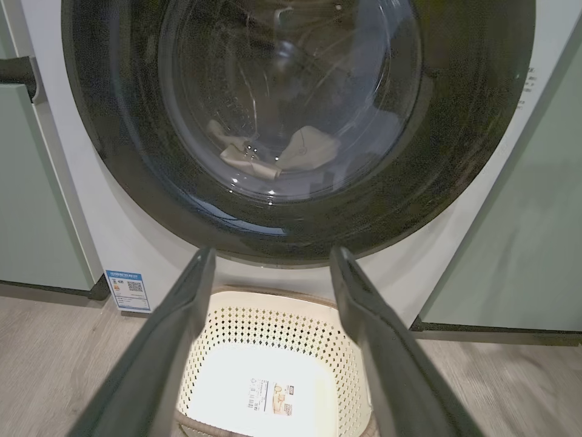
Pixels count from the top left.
Prompt: Give the depth of the door at (272,255) relative to the camera.
Response: 0.433 m.

Prompt: What's the depth of the white washing machine at (141,242) in this frame?
Response: 0.470 m.

Prompt: In this image, is the spot at pixel (204,200) over 0.8 m away from the camera? Reply YES or NO.
Response: NO.

Prompt: Relative to the camera, is the spot at pixel (528,209) nearer than the spot at pixel (543,265)? Reply YES or NO.
Response: YES.

Prompt: Can you tell how far the spot at pixel (301,34) is from the camera?
Response: 0.328 m.

Prompt: From the camera, how far is the spot at pixel (549,396)?
Response: 0.586 m.

